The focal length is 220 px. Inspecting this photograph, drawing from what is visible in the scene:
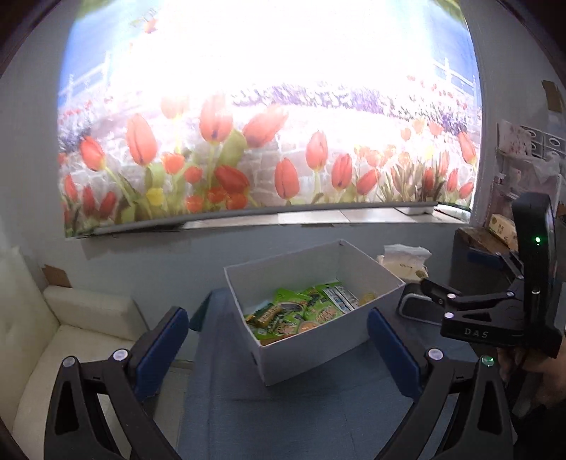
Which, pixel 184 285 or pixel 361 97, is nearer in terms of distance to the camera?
pixel 361 97

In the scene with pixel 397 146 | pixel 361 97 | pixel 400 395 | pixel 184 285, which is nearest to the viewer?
pixel 400 395

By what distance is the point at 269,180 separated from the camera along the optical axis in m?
0.500

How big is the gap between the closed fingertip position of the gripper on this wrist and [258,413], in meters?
0.258

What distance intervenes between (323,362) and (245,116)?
52.1cm

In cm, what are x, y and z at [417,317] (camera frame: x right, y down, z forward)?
(31.0, 16.3, 40.1)

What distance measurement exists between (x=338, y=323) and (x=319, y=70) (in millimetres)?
528

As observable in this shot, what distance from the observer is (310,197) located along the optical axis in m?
0.535

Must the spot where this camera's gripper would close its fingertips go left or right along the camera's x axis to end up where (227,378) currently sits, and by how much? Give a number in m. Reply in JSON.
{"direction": "left", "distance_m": 0.089}

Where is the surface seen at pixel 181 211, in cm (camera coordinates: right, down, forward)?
(-24.4, -8.5, 49.8)

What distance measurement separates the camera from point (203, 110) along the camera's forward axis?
399 millimetres

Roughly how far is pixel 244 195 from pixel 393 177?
41.8 cm

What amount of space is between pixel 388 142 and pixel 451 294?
0.485m

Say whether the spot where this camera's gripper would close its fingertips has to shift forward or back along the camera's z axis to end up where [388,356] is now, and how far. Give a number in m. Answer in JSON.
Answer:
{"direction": "back", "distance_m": 0.049}

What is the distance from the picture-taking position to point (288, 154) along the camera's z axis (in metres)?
0.475

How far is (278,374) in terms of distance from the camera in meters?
0.295

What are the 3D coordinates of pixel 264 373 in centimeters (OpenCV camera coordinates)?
(-2.3, 19.0, 28.0)

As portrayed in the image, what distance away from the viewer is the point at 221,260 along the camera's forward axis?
2.010 feet

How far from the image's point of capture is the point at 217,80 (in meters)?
0.368

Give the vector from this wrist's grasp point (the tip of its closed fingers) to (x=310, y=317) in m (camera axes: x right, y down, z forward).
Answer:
(0.063, 0.113, 0.292)

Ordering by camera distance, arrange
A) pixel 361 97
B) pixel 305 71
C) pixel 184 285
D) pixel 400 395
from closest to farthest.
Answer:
1. pixel 400 395
2. pixel 305 71
3. pixel 361 97
4. pixel 184 285

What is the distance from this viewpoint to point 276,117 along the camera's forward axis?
429 millimetres

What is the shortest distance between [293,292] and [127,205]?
488 millimetres

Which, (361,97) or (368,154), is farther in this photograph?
(368,154)

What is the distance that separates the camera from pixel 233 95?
0.391 metres

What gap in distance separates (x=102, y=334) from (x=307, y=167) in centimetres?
97.8

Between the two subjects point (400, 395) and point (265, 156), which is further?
point (265, 156)
